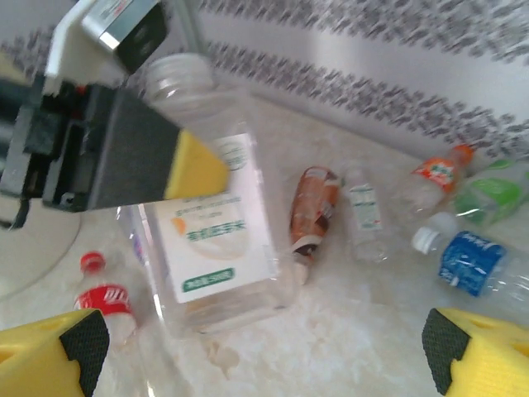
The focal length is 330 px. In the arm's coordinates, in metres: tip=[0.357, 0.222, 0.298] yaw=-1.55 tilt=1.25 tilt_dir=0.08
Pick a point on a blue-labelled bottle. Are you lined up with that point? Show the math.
Blue-labelled bottle: pixel (467, 260)
Spot straight below the gripper: below the image
Error right in the image ≈ 0.179 m
Error up in the image ≈ 0.158 m
Image right, in the arm's axes = (cos(yaw), sin(yaw)) = (cos(-1.55), sin(-1.55)) = (0.021, -1.000)
Image up, in the arm's axes = (-sin(yaw), cos(yaw)) = (1.000, 0.021)
Move = error right × image right + error up × image up = 0.179 × (0.021, -1.000) + 0.158 × (1.000, 0.021) = (0.162, -0.176) m
New position = tip + move = (0.357, 0.222) + (0.162, -0.176) = (0.519, 0.046) m
Distance to move = √(0.162² + (-0.176)²) = 0.239 m
Lined up (within 0.02 m)? 0.239 ≥ 0.02, so no
